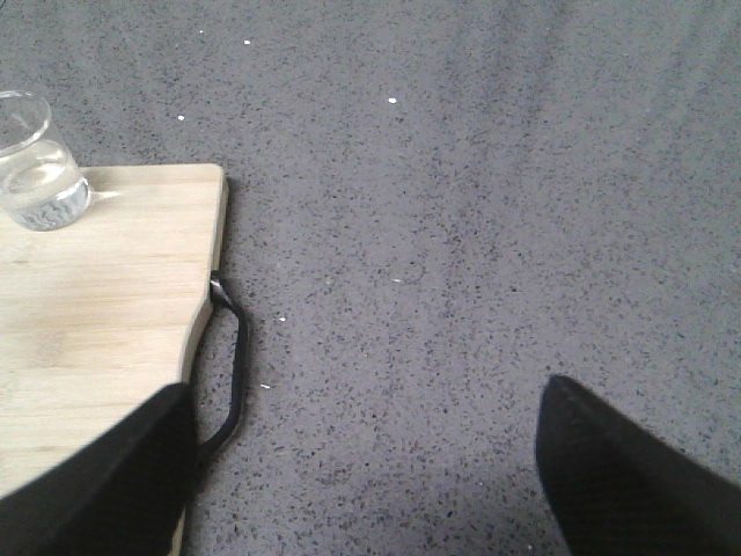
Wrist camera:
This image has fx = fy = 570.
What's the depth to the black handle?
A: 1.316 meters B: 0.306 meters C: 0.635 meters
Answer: B
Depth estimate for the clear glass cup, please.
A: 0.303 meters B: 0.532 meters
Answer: A
